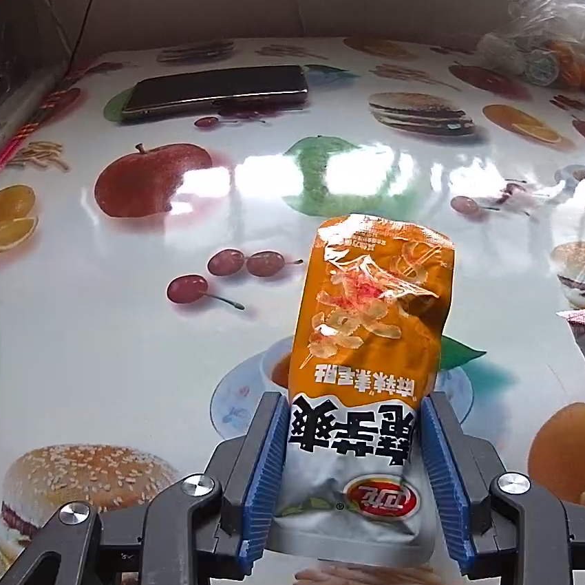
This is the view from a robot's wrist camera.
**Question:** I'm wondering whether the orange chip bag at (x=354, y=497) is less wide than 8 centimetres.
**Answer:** yes

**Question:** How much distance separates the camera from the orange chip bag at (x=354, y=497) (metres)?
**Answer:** 0.106

